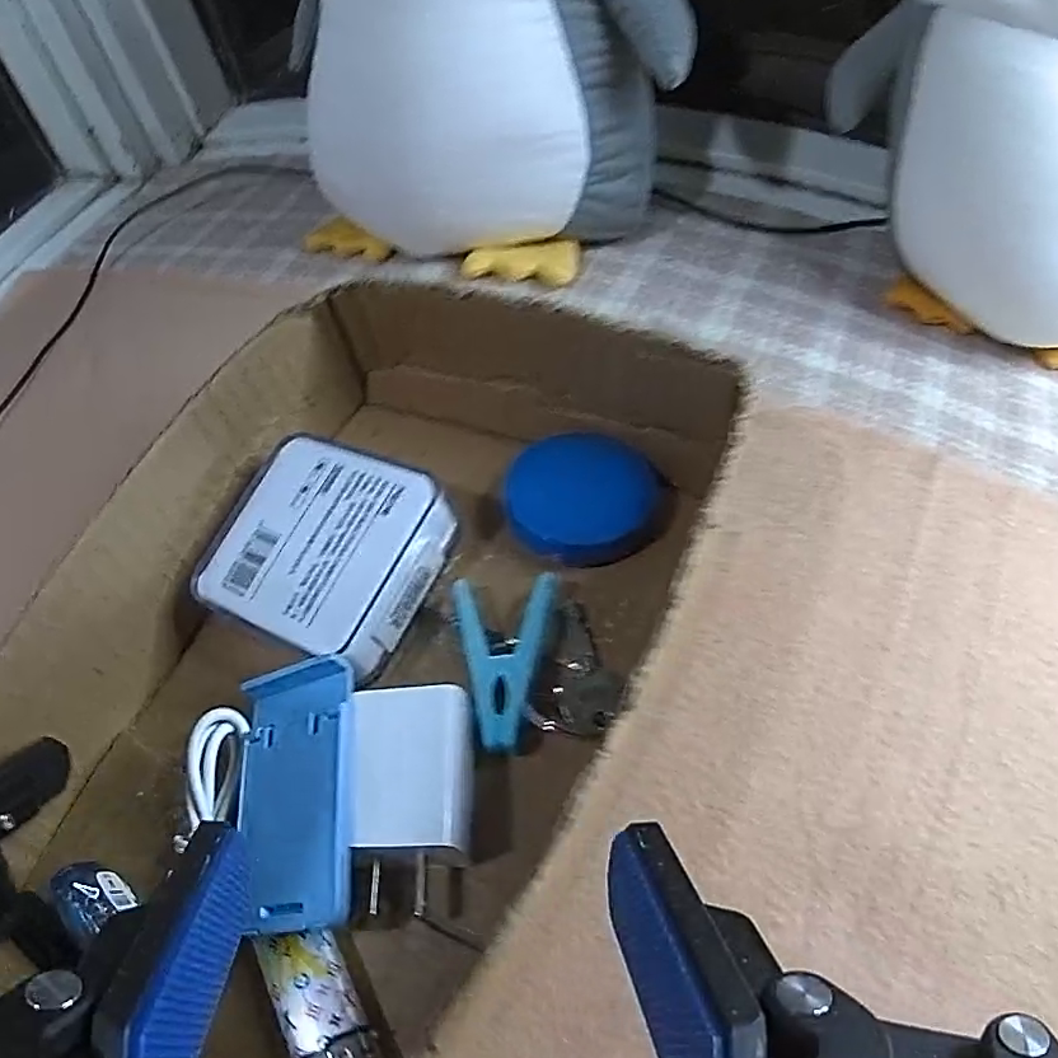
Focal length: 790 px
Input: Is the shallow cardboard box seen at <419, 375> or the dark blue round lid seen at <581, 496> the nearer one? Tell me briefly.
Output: Looks like the dark blue round lid.
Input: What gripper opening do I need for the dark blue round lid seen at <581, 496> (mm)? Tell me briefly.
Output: Around 50 millimeters across.
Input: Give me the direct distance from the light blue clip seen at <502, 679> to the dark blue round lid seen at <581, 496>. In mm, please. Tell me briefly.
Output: approx 66 millimeters
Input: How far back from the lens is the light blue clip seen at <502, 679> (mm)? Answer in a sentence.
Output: That's 225 millimeters.
